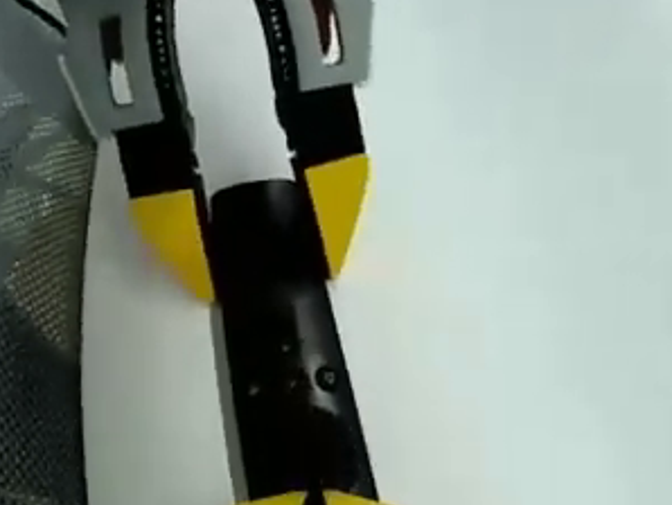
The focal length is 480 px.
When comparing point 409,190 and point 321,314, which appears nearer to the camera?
point 321,314

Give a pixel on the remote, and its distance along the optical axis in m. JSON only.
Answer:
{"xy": [287, 361], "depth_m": 0.157}

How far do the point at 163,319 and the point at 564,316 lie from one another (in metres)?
0.159

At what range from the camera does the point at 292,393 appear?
0.494 feet

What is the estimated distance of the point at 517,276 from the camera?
18.5 cm

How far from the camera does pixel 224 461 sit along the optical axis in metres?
0.144

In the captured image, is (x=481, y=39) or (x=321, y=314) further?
(x=481, y=39)

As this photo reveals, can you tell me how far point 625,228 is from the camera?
0.658 ft

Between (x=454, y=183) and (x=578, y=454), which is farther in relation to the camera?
(x=454, y=183)

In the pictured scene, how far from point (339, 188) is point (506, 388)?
0.093 metres

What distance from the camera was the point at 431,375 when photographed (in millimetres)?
163

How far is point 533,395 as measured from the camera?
0.518ft

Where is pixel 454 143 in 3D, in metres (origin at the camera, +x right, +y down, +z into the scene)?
(0.059, -0.054, 0.227)

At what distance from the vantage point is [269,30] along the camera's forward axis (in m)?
0.138

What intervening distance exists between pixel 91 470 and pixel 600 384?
0.192 metres

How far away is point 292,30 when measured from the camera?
0.133 metres

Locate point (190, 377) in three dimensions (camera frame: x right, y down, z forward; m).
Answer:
(-0.052, 0.045, 0.160)

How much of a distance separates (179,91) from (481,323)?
0.450 feet
